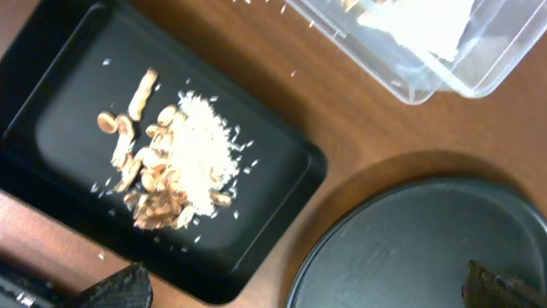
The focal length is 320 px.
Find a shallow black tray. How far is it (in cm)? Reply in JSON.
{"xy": [56, 86], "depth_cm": 29.3}
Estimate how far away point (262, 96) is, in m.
0.33
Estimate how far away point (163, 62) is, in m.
0.30
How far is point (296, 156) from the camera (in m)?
0.34
